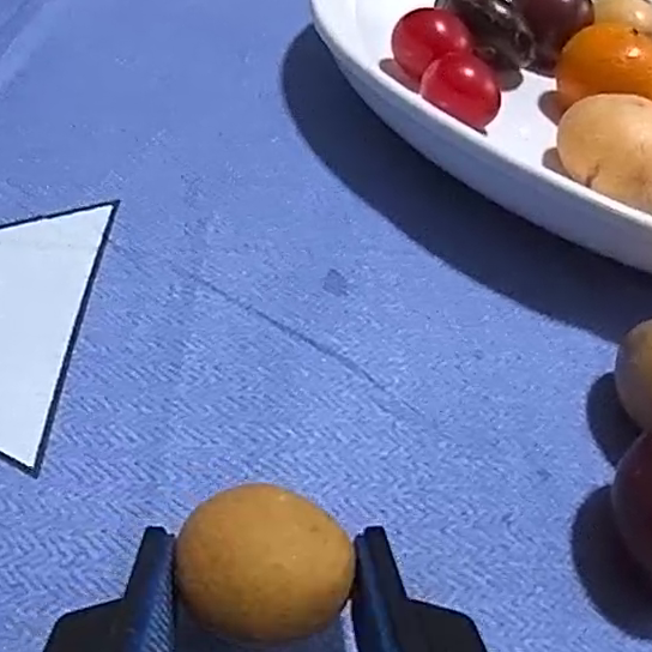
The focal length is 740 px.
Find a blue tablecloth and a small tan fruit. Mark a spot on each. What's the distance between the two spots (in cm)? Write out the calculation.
Blue tablecloth: at (154, 120), depth: about 24.0 cm
Small tan fruit: at (264, 563), depth: about 10.6 cm
Difference across the image: about 12.0 cm
Depth difference = 24.0 - 10.6 = 13.4 cm
Straight-line distance = sqrt(difference across the image^2 + depth difference^2) = sqrt(12.0^2 + 13.4^2) = 18.0 cm
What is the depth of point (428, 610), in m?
0.10
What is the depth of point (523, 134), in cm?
24.3
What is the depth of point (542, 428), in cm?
16.9
